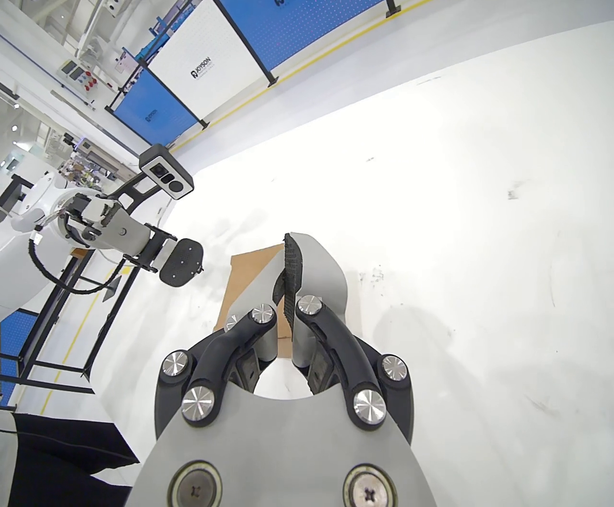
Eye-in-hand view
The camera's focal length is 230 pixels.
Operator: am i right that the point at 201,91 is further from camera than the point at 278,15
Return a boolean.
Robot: true
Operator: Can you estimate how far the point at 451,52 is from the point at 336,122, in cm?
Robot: approximately 154 centimetres
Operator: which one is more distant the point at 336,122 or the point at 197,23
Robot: the point at 197,23
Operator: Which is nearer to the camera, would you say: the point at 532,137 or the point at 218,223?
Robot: the point at 532,137
